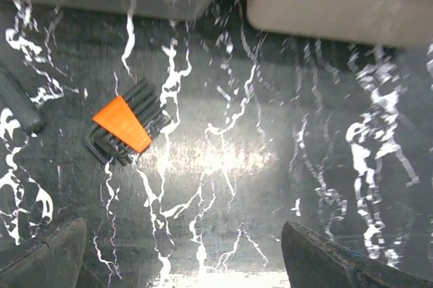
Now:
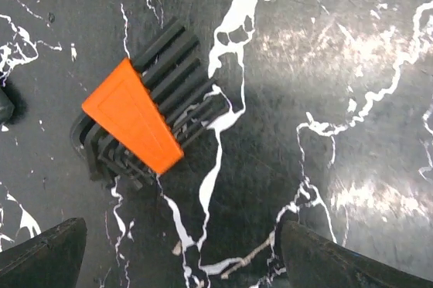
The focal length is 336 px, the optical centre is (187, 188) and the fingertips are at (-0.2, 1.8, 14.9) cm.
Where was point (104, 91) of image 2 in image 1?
[108, 110]
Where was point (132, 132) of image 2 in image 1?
[124, 130]
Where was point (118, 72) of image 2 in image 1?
[116, 101]
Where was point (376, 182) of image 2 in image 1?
[244, 155]
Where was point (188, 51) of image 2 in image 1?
[151, 93]
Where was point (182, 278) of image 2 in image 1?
[150, 222]
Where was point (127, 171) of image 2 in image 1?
[117, 156]
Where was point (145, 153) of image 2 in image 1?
[132, 142]
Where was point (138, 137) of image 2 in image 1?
[127, 133]
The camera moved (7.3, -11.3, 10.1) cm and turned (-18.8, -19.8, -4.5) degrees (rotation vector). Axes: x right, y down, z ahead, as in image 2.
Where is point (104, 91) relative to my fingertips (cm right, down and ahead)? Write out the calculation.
Match in image 1: (108, 110)
Lens distortion: small
With the camera's turn undone = (108, 110) rotated by (18.8, 19.8, 4.5) degrees = (236, -21)
Disparity in x = 236 - 104 = 132 px
Pixels from centre = 236 - 187 = 49 px
Depth = (focal length * move right - pixels from centre * move ahead) / disparity = (336 * 7.3 - 49 * 10.1) / 132 = (2452.8 - 494.9) / 132 = 1957.9 / 132 = 14.8 cm
Right of the camera = (x - centre x) * depth / focal length = (104 - 187) * 14.8 / 336 = -3.7 cm
Down from the camera = (y - centre y) * depth / focal length = (91 - 188) * 14.8 / 336 = -4.3 cm
Offset = (right, down, depth) - fingertips = (-3.7, -4.3, 14.8) - (-0.2, 1.8, 14.9) = (-3.5, -6.1, -0.1) cm
Between the fingers? no
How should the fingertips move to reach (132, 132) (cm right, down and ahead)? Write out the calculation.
Match in image 1: (124, 130)
Lens distortion: small
With the camera's turn undone = (124, 130) rotated by (18.8, 19.8, 4.5) degrees = (252, 3)
Disparity in y = 3 - 132 = -129 px
Pixels from centre = 3 - 188 = -185 px
Depth = (focal length * move down - pixels from centre * move ahead) / disparity = (336 * (-11.3) - (-185) * 10.1) / (-129) = (-3796.8 - (-1868.5)) / (-129) = -1928.3 / (-129) = 14.9 cm
Right of the camera = (x - centre x) * depth / focal length = (132 - 187) * 14.9 / 336 = -2.4 cm
Down from the camera = (y - centre y) * depth / focal length = (132 - 188) * 14.9 / 336 = -2.5 cm
Offset = (right, down, depth) - fingertips = (-2.4, -2.5, 14.9) - (-0.2, 1.8, 14.9) = (-2.2, -4.3, 0.0) cm
Between the fingers? no
